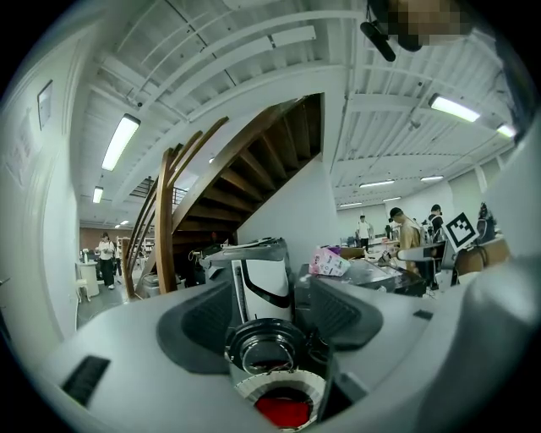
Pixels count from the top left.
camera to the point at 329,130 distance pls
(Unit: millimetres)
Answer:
1339 mm.
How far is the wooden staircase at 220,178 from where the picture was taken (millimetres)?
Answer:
1214 mm.
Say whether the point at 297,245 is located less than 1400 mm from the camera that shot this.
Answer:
No.
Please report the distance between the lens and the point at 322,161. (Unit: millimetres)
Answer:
2079 mm.
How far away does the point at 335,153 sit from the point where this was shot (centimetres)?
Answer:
184.9 cm.
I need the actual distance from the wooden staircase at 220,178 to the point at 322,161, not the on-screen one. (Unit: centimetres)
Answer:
179.5 cm.
